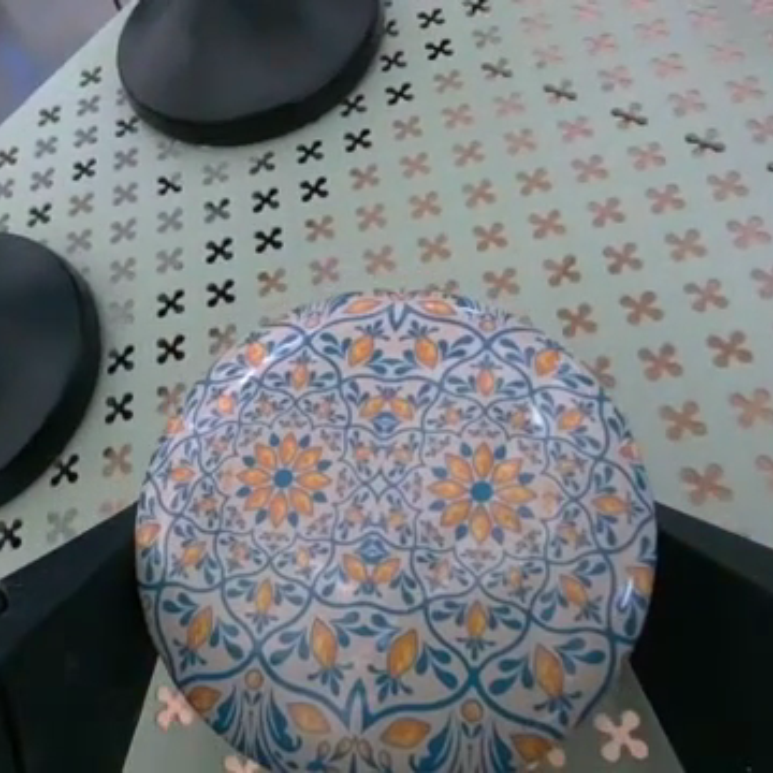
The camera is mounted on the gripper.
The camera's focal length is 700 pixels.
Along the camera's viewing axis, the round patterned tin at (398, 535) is 84 mm out.
